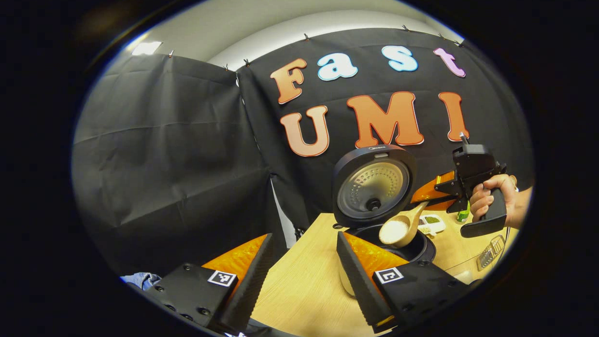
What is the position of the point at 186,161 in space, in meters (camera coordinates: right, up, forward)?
(-0.531, 0.036, 0.587)

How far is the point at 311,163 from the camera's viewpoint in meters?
0.956

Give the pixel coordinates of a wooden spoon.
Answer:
(399, 229)

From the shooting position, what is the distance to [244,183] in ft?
2.994

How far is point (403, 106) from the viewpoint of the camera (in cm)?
57.6

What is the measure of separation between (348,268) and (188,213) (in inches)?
27.72

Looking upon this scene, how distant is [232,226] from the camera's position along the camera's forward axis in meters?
0.751

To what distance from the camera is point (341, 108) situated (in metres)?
0.752

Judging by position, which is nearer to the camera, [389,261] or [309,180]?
[389,261]

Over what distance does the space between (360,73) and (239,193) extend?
1.043 m

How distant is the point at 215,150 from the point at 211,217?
0.407m

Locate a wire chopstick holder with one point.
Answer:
[491,249]

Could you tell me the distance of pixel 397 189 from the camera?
1.177 feet

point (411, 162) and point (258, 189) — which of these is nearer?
point (411, 162)

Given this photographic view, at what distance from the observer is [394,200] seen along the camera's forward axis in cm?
37.3

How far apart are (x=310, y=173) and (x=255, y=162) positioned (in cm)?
39.3

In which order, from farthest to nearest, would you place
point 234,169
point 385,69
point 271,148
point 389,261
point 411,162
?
1. point 271,148
2. point 234,169
3. point 385,69
4. point 411,162
5. point 389,261

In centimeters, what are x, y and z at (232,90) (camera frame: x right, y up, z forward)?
(-50.1, 66.6, 94.4)

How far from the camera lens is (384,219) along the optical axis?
1.298 ft
